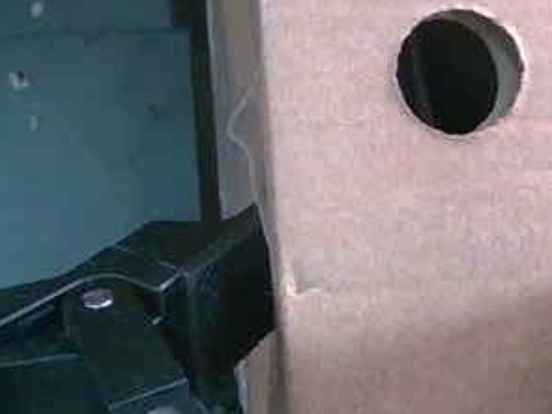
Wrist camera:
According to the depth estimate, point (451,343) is 0.12 m from the camera.
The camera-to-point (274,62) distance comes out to 0.12 m.
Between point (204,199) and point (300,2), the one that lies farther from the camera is point (204,199).
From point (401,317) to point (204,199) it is 0.33 m.
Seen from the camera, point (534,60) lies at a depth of 0.12 m.
